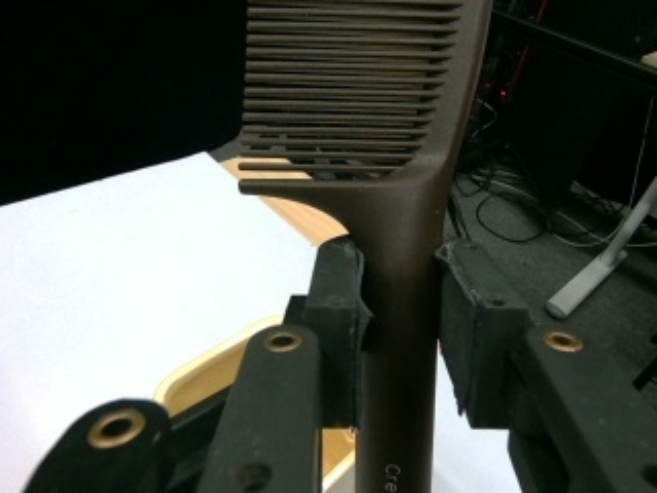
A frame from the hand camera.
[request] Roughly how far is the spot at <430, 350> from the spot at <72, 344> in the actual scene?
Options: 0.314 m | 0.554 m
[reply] 0.314 m
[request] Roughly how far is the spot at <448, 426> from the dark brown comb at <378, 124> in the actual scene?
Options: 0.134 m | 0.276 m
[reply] 0.276 m
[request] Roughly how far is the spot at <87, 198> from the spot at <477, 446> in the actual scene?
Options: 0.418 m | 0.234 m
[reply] 0.418 m
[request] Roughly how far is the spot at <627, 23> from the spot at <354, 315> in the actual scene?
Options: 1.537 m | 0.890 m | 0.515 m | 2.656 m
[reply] 1.537 m
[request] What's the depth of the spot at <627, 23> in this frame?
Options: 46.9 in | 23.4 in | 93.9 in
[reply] 46.9 in
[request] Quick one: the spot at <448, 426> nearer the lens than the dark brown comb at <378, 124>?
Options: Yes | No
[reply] No
